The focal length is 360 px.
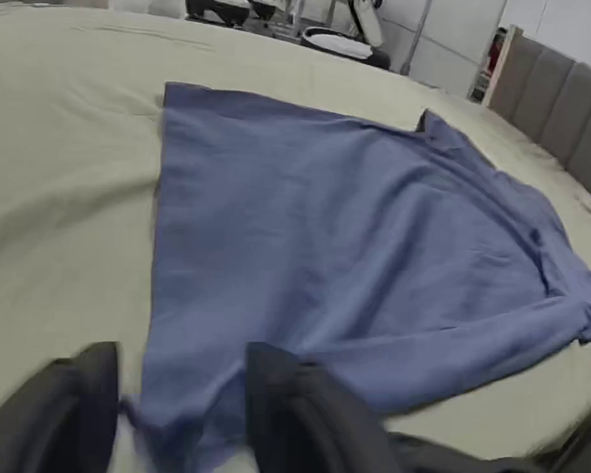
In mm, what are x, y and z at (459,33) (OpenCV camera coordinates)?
(1603, -1707, 2816)

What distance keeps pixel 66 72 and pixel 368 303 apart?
48.3 cm

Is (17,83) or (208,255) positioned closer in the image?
(208,255)

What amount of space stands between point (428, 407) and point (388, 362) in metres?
0.043

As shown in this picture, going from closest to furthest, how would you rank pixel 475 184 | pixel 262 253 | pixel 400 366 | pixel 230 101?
1. pixel 400 366
2. pixel 262 253
3. pixel 230 101
4. pixel 475 184

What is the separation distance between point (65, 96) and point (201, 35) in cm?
55.3

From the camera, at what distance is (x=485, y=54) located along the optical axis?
101.49 inches

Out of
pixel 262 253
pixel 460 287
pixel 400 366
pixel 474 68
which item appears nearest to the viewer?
pixel 400 366

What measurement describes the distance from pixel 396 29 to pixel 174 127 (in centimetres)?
417.0

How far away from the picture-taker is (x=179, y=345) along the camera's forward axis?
184mm

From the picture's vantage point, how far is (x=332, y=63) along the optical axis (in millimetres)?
956

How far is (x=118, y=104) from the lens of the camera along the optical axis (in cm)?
37.3

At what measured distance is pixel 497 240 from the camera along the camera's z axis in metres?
0.419

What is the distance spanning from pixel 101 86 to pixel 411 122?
1.909 feet

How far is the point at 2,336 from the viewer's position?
5.60 inches

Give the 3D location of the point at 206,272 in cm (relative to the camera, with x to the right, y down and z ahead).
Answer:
(-5.6, 2.4, 22.9)

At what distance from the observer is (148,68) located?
1.640ft

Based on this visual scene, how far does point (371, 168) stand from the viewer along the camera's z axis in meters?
0.435

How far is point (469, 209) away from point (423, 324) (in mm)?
249

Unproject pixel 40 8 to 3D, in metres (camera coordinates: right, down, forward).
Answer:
(-0.674, -0.641, 0.695)

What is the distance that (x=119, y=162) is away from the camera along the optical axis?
0.942 feet

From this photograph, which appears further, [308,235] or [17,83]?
[17,83]
